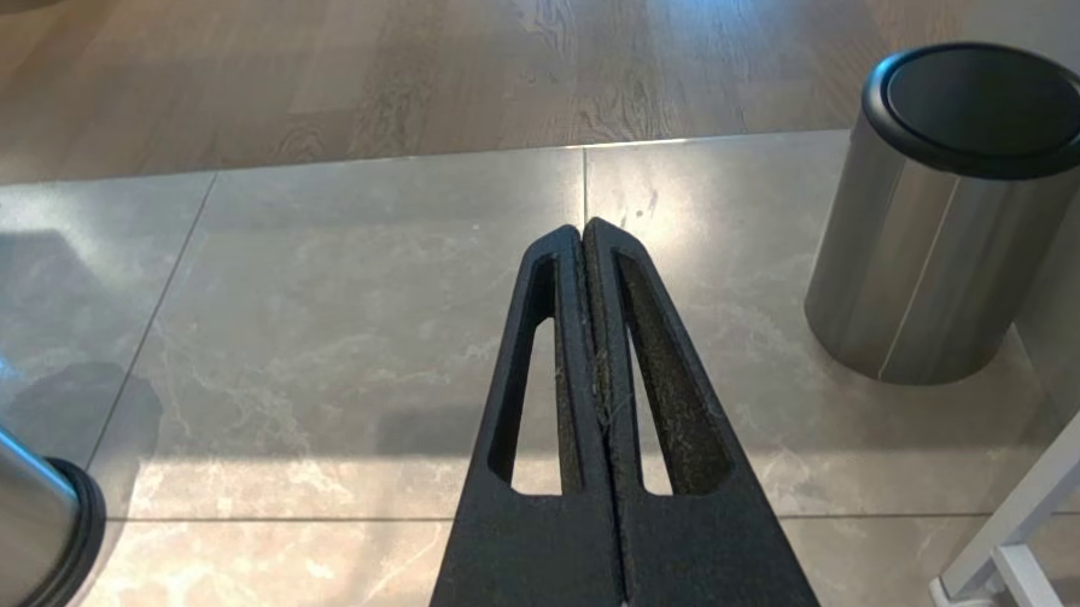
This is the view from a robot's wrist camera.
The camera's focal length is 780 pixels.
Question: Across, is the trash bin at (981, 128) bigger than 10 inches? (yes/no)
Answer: No

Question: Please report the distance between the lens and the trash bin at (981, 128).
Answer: Approx. 27.1 inches

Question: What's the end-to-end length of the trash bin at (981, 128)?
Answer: Approx. 14.1 inches

